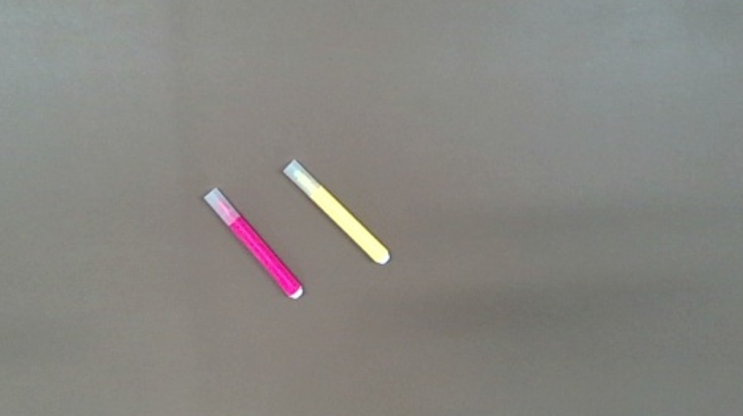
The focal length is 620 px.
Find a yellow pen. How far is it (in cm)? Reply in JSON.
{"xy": [320, 196], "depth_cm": 57.6}
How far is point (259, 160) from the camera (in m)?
0.575
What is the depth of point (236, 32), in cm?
54.8
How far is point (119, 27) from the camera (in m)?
0.546
